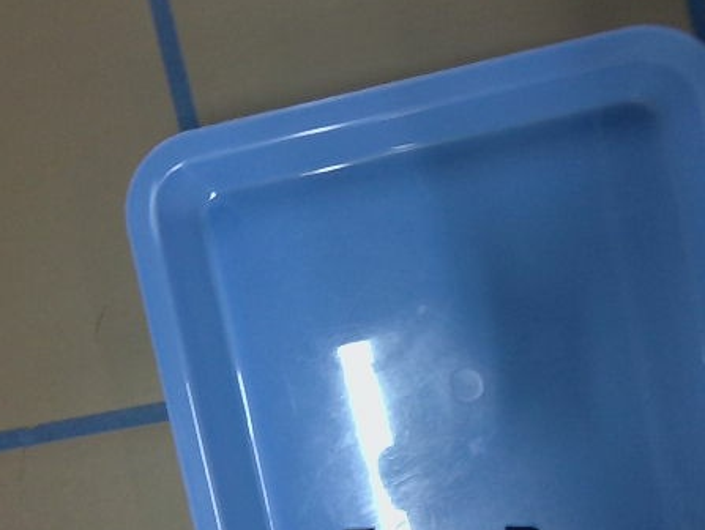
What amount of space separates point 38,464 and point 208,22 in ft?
0.77

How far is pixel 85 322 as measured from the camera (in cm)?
36.7

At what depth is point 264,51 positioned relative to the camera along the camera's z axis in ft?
1.15

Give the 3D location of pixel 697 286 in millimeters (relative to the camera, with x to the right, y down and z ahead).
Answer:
(151, 9, 315)

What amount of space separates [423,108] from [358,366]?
0.399 feet

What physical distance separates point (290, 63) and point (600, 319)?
18.5 cm

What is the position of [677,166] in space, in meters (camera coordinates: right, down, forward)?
(0.141, -0.043, 0.314)

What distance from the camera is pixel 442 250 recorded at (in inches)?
13.28

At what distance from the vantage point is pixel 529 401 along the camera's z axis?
331 mm

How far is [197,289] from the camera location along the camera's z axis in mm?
346

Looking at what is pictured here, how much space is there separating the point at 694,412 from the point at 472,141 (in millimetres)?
158

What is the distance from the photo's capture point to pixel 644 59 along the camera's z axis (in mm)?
295

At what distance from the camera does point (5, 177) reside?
14.72 inches

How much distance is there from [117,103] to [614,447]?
0.28 meters

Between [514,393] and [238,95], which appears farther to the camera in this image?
[238,95]

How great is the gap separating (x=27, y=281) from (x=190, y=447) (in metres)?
0.12

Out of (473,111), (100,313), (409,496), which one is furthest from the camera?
(100,313)

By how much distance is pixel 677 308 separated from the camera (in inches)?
12.57

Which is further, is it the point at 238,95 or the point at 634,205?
the point at 238,95

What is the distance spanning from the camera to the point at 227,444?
0.34 m

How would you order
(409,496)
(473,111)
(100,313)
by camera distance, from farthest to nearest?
(100,313), (409,496), (473,111)

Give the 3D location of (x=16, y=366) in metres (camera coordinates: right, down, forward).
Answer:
(-0.169, 0.052, 0.374)
